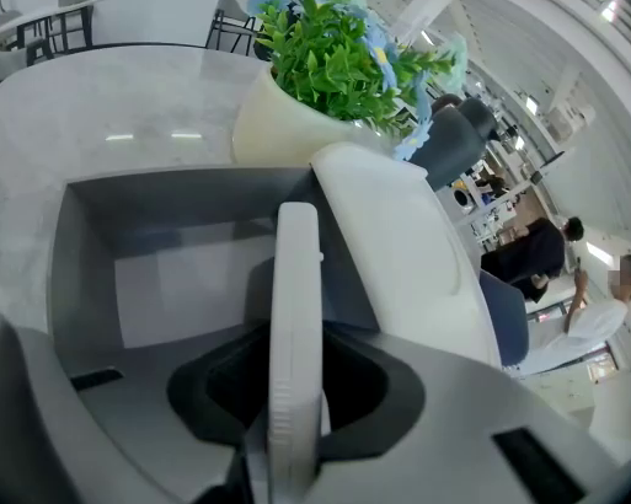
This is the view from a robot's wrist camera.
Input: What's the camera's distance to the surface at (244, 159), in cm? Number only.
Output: 16
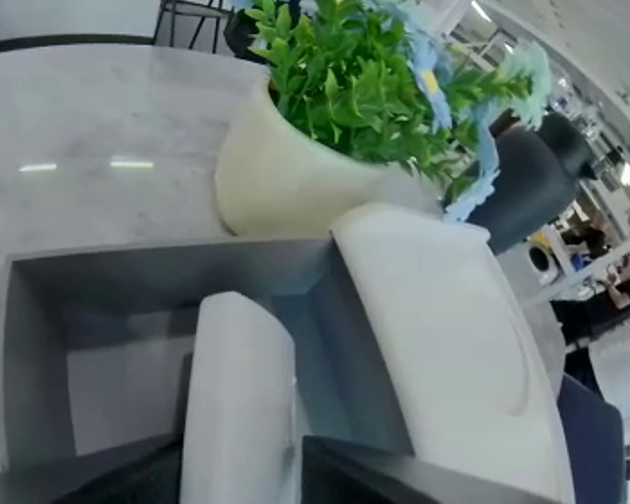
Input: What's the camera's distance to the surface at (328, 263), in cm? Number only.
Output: 15
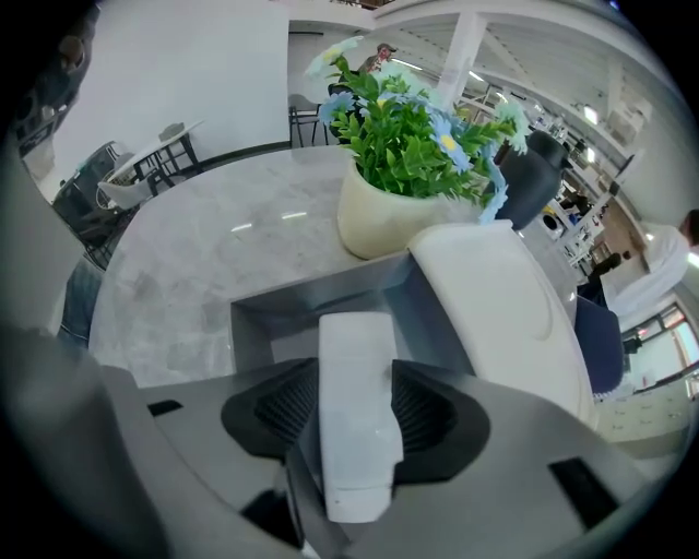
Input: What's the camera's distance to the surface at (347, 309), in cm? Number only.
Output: 16
